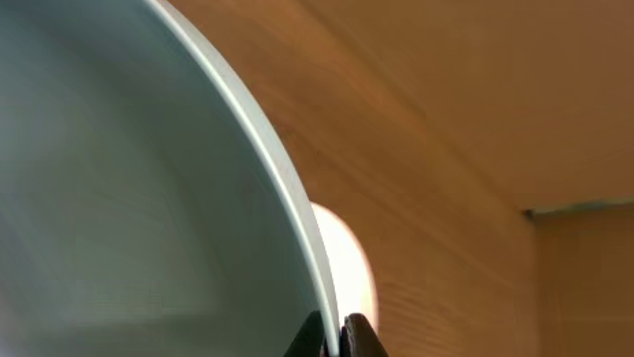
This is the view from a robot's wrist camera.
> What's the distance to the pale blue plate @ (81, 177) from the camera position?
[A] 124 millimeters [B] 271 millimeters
A
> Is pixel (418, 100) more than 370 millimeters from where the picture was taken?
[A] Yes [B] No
A
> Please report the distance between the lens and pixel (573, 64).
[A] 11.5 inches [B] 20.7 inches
B
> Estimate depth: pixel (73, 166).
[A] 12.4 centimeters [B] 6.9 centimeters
A
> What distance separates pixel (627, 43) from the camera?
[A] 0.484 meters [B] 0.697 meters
A
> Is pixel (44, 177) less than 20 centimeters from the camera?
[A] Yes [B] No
A
